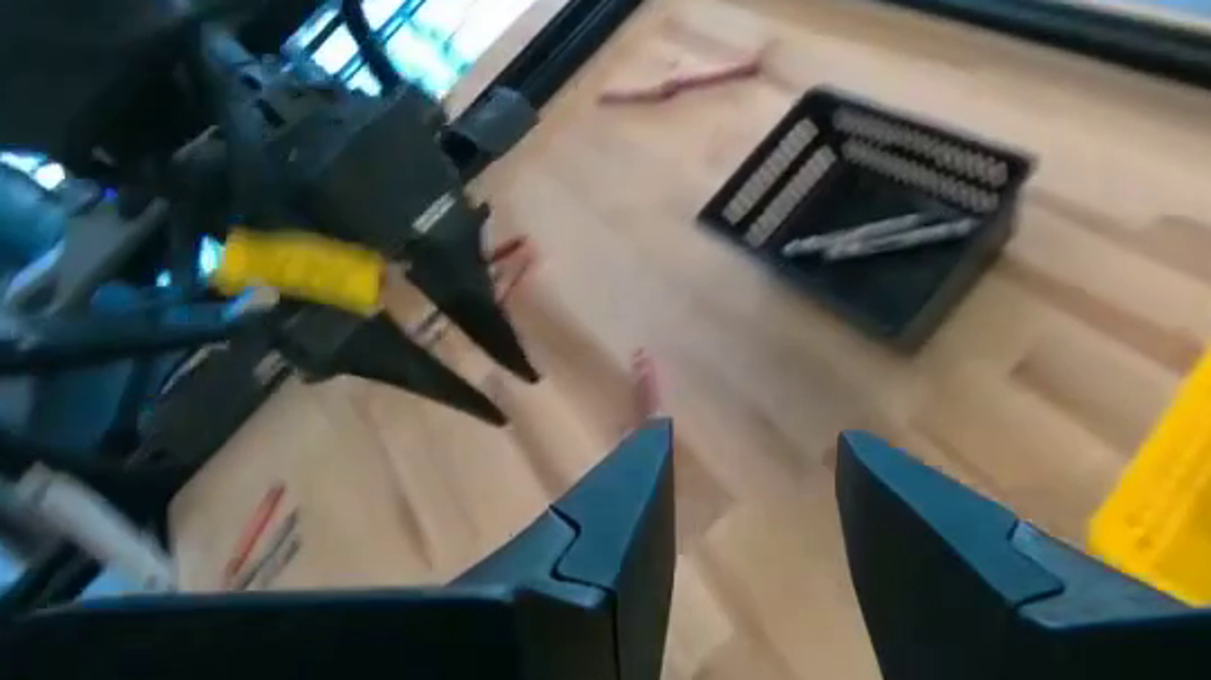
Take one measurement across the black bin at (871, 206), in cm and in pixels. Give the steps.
Physical size ≈ 11.3 cm
Edges: (808, 295), (925, 120)
Size in pixels = √((925 - 808)² + (295 - 120)²) = 211 px
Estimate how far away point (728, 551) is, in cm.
37.9
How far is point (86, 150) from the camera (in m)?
0.220
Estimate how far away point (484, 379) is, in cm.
54.1
